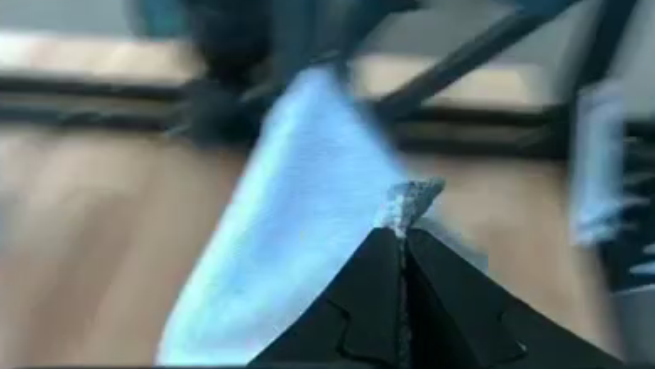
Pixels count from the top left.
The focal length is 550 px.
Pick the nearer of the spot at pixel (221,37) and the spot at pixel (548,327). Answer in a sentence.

The spot at pixel (548,327) sits closer.

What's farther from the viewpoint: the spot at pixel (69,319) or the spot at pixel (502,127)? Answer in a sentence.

The spot at pixel (502,127) is deeper.

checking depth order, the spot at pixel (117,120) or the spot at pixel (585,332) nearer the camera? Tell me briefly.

Should be the spot at pixel (585,332).

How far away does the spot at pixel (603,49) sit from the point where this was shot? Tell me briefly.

Roughly 19 in from the viewpoint.

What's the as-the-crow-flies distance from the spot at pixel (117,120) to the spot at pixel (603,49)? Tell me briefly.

~20 in

